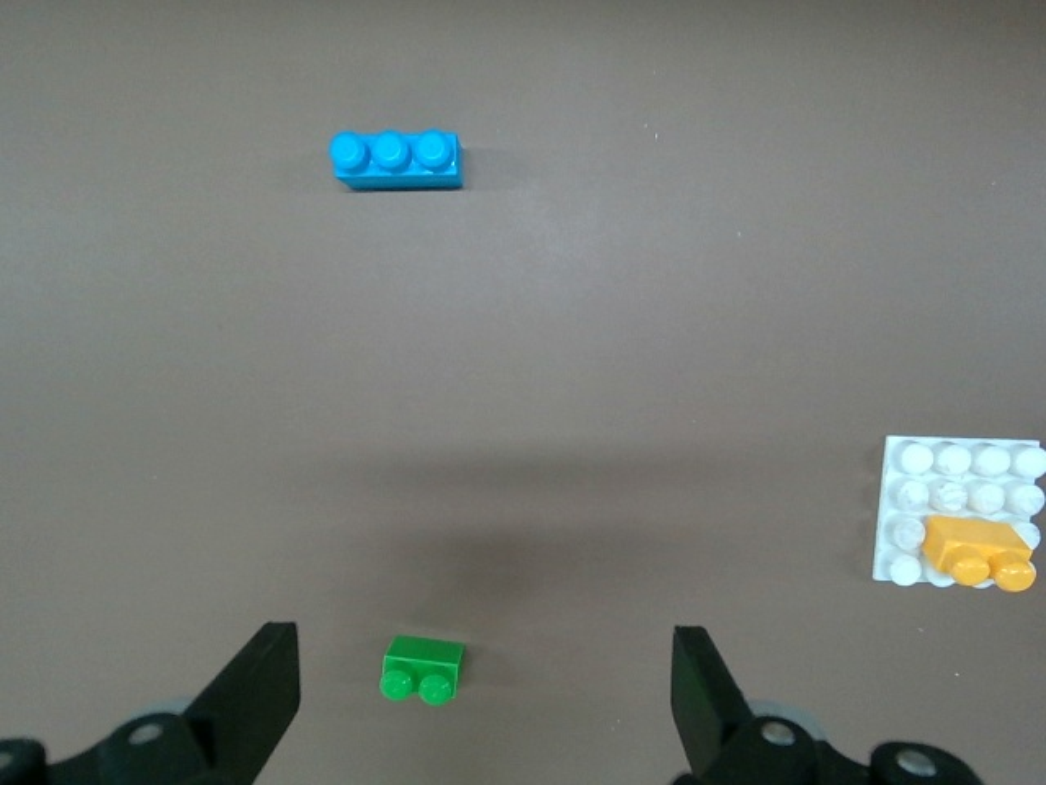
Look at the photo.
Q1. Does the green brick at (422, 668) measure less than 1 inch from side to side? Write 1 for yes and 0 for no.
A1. 0

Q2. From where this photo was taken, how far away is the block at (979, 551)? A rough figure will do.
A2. about 19 inches

